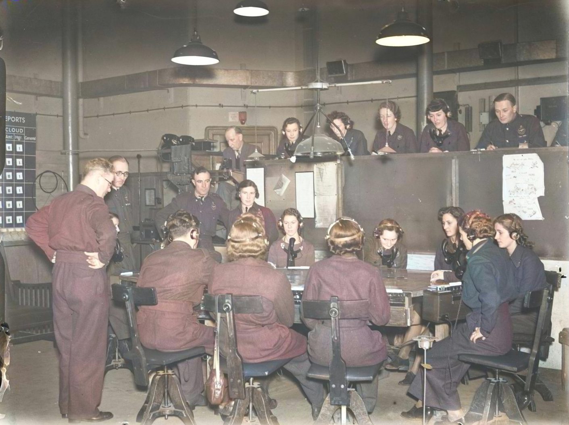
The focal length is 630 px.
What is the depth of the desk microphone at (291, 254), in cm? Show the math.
Edge pixels: (292, 237), (291, 267)
Physical size across the line of sight ≈ 26.2 cm
Size in the image = √((292 - 291)² + (267 - 237)²) = 30 px
Distance = focal length · physical size / size in the image = 630 · 26.2 / 30 = 550.2 cm
